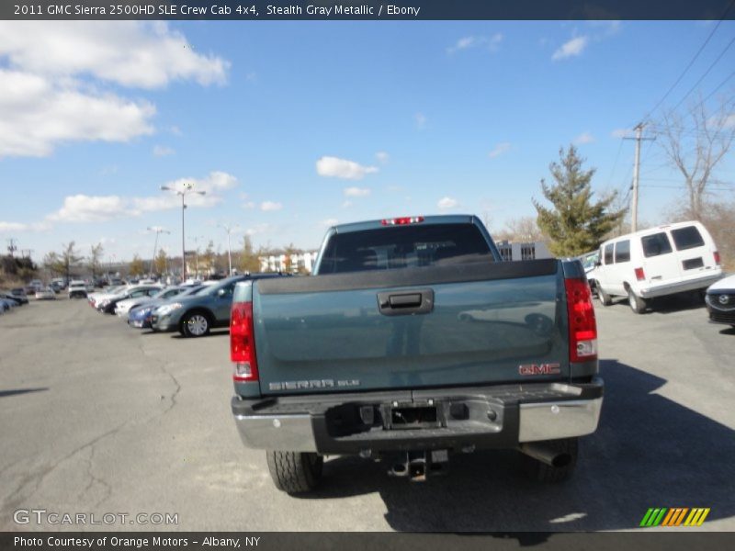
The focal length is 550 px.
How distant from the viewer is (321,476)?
14.0 ft

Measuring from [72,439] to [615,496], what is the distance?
17.4ft

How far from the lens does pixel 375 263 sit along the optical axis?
16.5ft

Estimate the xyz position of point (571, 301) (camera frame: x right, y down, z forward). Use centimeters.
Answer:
(118, 15, 315)

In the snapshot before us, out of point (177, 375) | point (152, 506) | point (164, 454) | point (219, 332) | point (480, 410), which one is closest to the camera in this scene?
point (480, 410)

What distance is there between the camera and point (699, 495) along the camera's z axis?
3703 millimetres

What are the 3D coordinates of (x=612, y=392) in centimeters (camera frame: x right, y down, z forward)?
(295, 141, 657)

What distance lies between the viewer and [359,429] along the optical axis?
319 centimetres

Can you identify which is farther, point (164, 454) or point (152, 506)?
point (164, 454)

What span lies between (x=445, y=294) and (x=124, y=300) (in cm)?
2616

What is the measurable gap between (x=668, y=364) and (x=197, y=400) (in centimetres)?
675

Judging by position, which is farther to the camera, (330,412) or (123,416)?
(123,416)

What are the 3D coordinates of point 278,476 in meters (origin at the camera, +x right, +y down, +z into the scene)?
(-0.63, 1.43, 3.88)

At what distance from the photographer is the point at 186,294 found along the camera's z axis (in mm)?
16828

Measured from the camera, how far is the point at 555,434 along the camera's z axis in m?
3.06

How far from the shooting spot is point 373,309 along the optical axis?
10.5 ft

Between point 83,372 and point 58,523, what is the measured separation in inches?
286

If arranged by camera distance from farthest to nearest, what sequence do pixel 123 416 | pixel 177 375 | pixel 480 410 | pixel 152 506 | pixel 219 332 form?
pixel 219 332, pixel 177 375, pixel 123 416, pixel 152 506, pixel 480 410

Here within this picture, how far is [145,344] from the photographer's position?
14438 mm

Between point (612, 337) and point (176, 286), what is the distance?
59.2ft

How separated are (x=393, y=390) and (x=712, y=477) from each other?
2583 mm

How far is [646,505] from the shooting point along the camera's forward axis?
11.8ft

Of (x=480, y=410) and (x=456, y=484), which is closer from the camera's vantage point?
(x=480, y=410)
